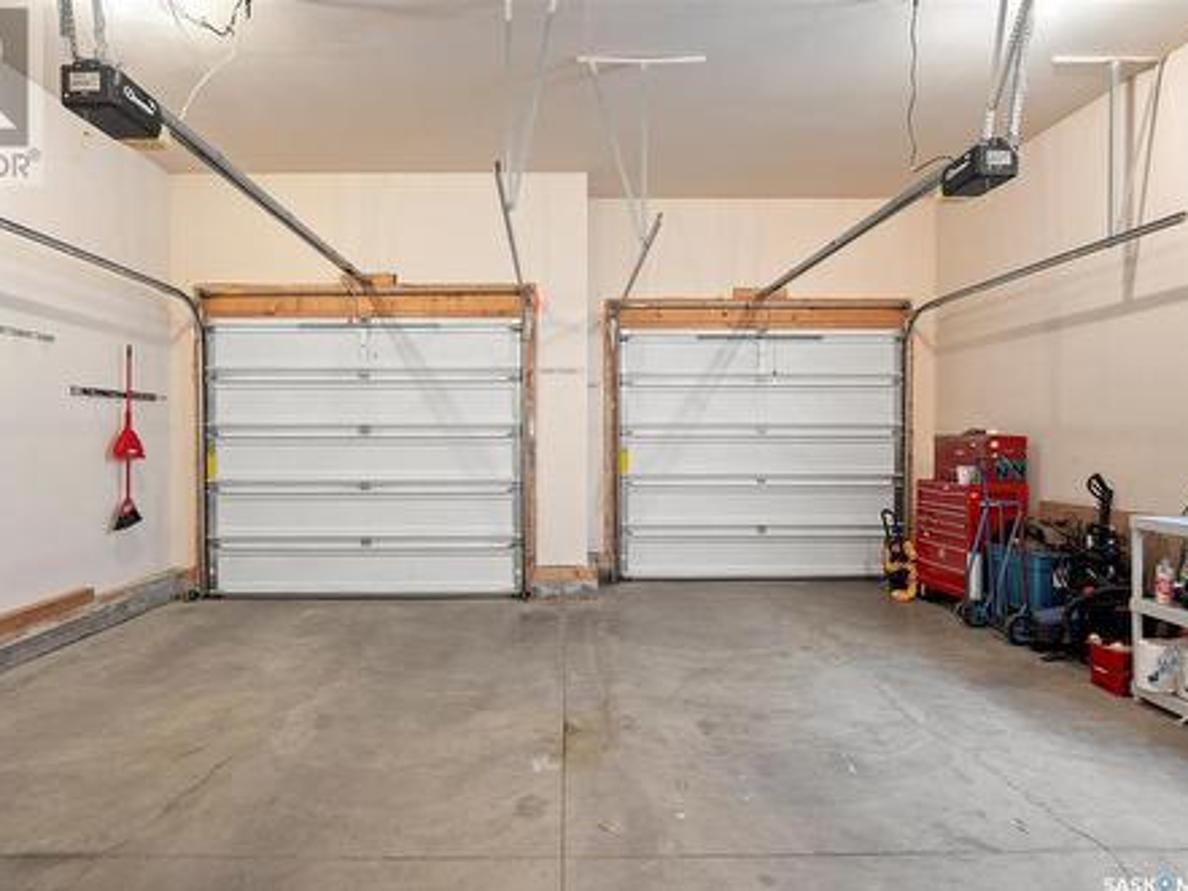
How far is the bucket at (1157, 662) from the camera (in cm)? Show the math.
Endpoints: (1157, 638), (1157, 692)
True size ~ 26.6 cm
Size in the image = 692 - 638 = 54 px
Focal length ~ 690 px
Depth = focal length * true size / size in the image = 690 * 26.6 / 54 = 339.9 cm
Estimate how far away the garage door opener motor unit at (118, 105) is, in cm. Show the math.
Endpoints: (60, 68), (160, 135)
True size ~ 39.2 cm
Size in the image = sqrt((160 - 60)**2 + (135 - 68)**2) = 120 px
Depth = focal length * true size / size in the image = 690 * 39.2 / 120 = 225.4 cm
